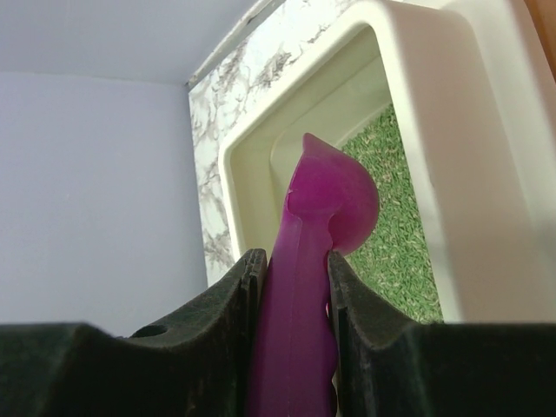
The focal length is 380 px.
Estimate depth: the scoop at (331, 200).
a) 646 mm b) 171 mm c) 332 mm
b)

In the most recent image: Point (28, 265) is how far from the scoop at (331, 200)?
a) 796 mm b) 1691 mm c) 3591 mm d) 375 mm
a)

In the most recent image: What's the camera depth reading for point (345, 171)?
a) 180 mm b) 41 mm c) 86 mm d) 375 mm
a)

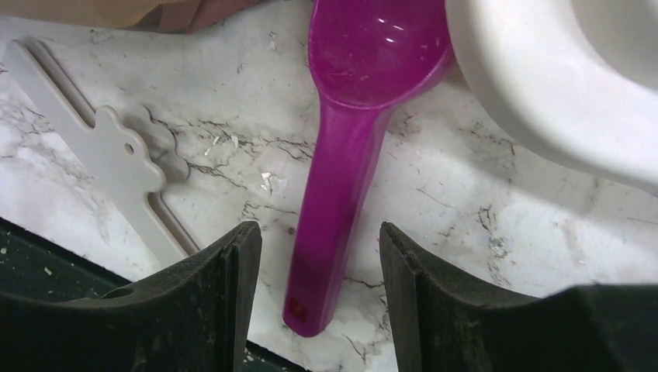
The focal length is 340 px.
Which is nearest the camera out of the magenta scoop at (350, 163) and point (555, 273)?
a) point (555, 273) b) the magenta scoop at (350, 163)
b)

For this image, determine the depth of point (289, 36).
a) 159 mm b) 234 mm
a)

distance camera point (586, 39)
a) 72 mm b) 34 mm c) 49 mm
a)

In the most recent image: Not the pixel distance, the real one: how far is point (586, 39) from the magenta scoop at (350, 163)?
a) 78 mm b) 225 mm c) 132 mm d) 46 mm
a)

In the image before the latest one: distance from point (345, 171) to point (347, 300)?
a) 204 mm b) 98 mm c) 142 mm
b)

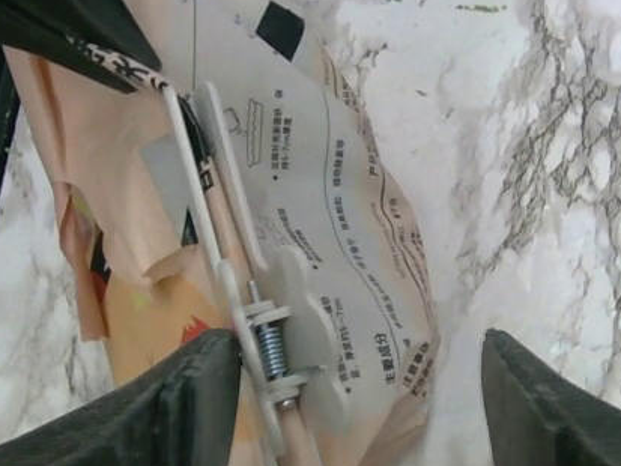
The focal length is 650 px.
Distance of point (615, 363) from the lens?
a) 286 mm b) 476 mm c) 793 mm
a)

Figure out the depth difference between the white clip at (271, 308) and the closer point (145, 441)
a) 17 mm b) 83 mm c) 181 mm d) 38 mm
b)

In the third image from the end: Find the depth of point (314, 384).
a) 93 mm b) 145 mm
a)

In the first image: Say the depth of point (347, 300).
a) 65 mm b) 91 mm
b)

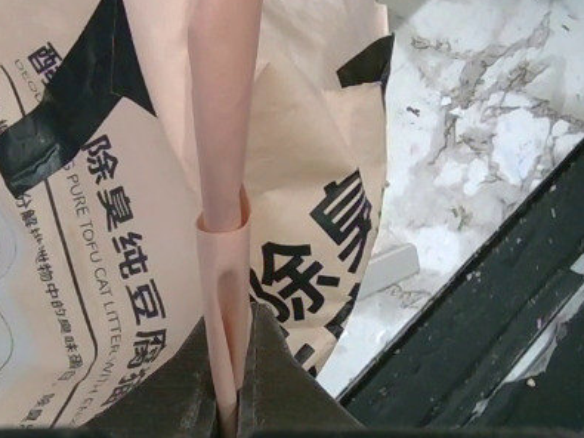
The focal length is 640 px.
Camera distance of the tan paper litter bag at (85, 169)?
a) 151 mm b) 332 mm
a)

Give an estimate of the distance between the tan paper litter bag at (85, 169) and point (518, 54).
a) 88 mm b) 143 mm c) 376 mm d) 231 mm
c)

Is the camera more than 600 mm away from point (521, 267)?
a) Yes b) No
b)

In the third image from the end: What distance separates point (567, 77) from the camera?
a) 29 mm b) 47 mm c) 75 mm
c)

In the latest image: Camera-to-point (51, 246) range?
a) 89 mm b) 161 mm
b)

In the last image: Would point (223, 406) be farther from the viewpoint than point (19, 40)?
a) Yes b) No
b)

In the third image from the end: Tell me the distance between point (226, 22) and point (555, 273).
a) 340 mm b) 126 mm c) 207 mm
c)

